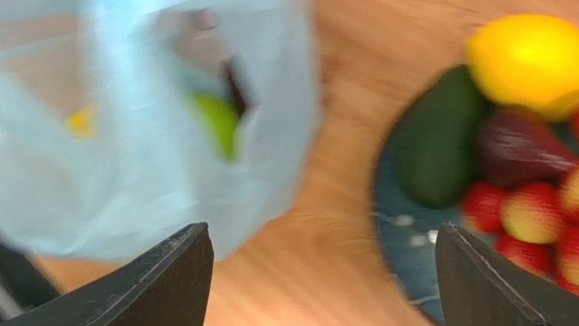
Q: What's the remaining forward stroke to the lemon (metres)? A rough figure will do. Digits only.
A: 0.18
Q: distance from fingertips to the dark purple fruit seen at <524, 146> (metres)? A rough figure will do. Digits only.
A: 0.21
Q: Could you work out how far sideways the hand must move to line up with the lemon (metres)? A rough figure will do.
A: 0.13 to the right
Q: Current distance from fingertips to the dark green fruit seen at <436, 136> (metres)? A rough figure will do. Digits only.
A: 0.22
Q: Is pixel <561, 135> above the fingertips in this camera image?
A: yes
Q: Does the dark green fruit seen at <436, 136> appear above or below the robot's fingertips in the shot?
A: above
